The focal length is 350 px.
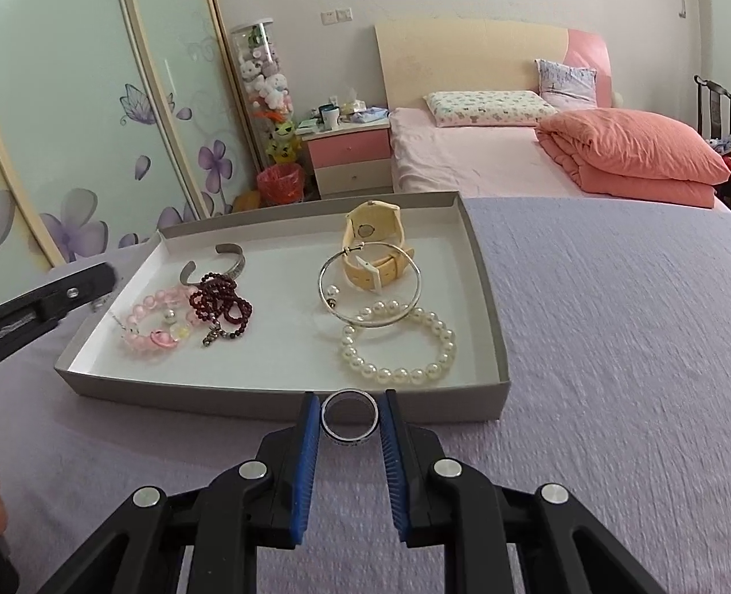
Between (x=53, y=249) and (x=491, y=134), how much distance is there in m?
1.677

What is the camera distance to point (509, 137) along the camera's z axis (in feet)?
4.445

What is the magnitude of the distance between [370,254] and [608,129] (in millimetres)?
1112

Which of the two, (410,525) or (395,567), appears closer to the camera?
(410,525)

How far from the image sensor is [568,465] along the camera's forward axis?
0.471ft

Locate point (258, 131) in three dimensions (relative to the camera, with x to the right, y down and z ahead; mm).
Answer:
(-633, -1004, 1900)

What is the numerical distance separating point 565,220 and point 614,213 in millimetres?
78

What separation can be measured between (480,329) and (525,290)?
0.206 feet

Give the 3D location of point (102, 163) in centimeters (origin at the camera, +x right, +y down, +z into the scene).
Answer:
(-85.8, -45.5, 86.7)

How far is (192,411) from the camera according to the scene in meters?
0.195

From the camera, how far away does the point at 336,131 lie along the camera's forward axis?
1715mm

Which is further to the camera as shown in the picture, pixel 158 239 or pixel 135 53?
pixel 135 53

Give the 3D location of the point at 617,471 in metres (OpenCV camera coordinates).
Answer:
(0.133, 0.088, 0.133)

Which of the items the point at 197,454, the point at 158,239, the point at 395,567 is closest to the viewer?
the point at 395,567

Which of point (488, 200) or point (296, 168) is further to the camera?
point (296, 168)

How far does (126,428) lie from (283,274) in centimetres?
17.9

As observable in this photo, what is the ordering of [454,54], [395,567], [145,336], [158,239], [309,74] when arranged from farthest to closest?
1. [309,74]
2. [454,54]
3. [158,239]
4. [145,336]
5. [395,567]

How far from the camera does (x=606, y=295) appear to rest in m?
0.227

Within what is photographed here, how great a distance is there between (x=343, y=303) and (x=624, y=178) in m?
1.128

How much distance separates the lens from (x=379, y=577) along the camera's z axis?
0.119 metres

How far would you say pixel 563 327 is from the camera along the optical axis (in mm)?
212

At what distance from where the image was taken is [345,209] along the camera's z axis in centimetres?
32.5

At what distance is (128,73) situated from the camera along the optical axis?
92.3cm
